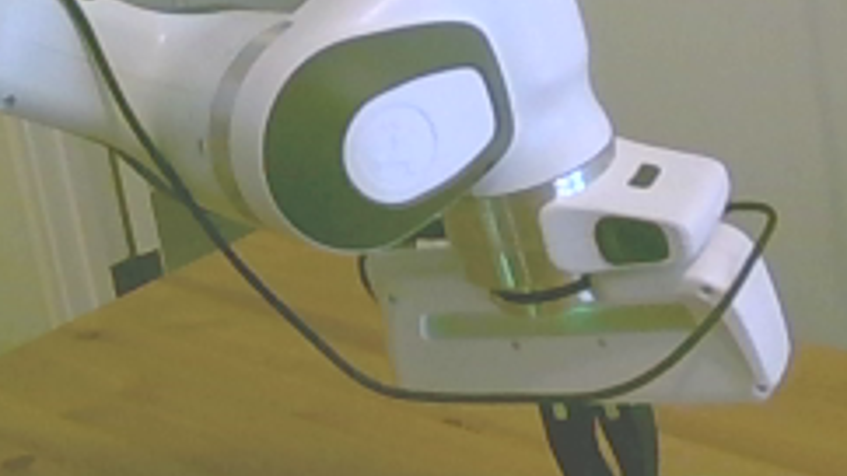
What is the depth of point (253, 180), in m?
0.546
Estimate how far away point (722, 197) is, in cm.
61.6
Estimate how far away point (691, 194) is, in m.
0.607
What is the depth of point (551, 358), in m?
0.659
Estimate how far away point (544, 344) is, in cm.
65.8
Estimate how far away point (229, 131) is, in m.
0.557
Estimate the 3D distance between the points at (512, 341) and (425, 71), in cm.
18.1
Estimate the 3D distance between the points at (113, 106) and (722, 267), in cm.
27.4
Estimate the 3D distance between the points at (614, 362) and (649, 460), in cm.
6.7
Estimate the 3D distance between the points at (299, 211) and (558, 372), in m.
0.186
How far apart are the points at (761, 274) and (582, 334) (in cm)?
8.8
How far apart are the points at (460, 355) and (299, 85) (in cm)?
20.9
